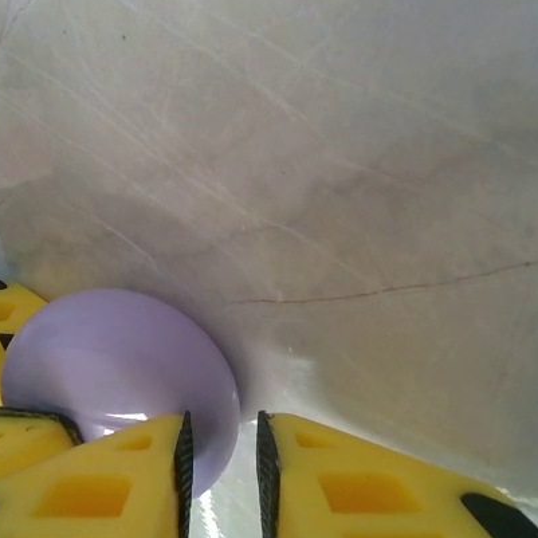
Operator: Which way, and how far, should the hand shift sideways to be centered on the round lilac dome (cm)?
Robot: left: 1.9 centimeters
Operator: From the fingertips, how far forward (along the gripper axis) is the round lilac dome (cm)?
Robot: 0.6 centimeters
Operator: vertical offset, wrist-cam image, gripper line to the round lilac dome
(in cm)
Robot: up: 1.2 centimeters
